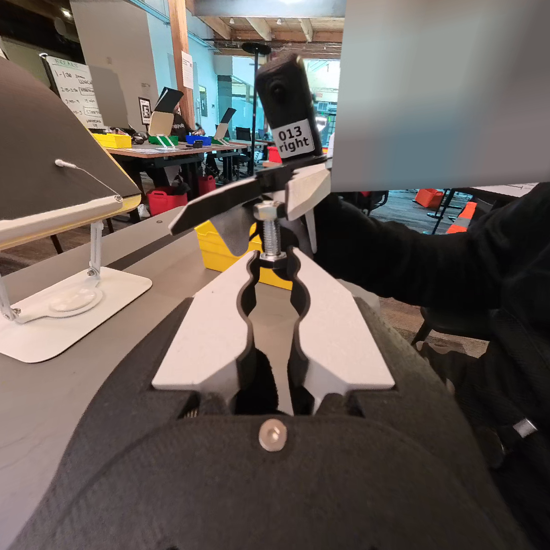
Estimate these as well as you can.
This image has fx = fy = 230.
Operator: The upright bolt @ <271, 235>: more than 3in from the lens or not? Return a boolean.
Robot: True
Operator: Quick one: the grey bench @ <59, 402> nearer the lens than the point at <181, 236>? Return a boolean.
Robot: True
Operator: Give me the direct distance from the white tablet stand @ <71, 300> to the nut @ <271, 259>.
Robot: 45.9cm
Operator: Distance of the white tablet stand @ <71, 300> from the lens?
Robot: 41.1cm
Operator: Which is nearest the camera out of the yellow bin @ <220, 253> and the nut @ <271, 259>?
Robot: The nut
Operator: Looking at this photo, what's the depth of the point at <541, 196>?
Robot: 25.0cm
